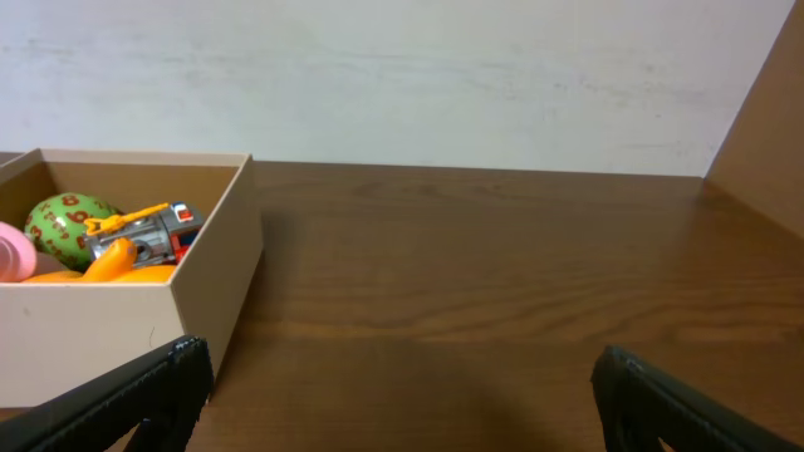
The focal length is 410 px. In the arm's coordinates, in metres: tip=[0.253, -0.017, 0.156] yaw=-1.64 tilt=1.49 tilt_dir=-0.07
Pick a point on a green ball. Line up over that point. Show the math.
Green ball: pixel (54, 224)
Going straight down, the gripper lands: below the picture
Gap right in the picture ≈ -0.277 m
Gap up in the picture ≈ 0.215 m
Picture right, in the arm's axes = (cos(yaw), sin(yaw)) = (cos(-1.64), sin(-1.64)) = (-0.069, -0.998)
Picture up, in the arm's axes = (-sin(yaw), cos(yaw)) = (0.998, -0.069)
Move = gap right · picture right + gap up · picture up = -0.277 · (-0.069, -0.998) + 0.215 · (0.998, -0.069) = (0.234, 0.262) m
New position = tip + move = (0.253, -0.017) + (0.234, 0.262) = (0.487, 0.245) m
Length of the move = √(0.234² + 0.262²) = 0.351 m
Lined up before the move (within 0.02 m)? 0.351 ≥ 0.02, so no
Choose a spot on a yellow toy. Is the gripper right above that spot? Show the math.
Yellow toy: pixel (113, 268)
Going straight down, the gripper lands: below the picture
Gap right in the picture ≈ -0.197 m
Gap up in the picture ≈ 0.161 m
Picture right, in the arm's axes = (cos(yaw), sin(yaw)) = (cos(-1.64), sin(-1.64)) = (-0.069, -0.998)
Picture up, in the arm's axes = (-sin(yaw), cos(yaw)) = (0.998, -0.069)
Move = gap right · picture right + gap up · picture up = -0.197 · (-0.069, -0.998) + 0.161 · (0.998, -0.069) = (0.174, 0.185) m
New position = tip + move = (0.253, -0.017) + (0.174, 0.185) = (0.427, 0.168) m
Length of the move = √(0.174² + 0.185²) = 0.254 m
Lined up (within 0.02 m)? 0.254 ≥ 0.02, so no
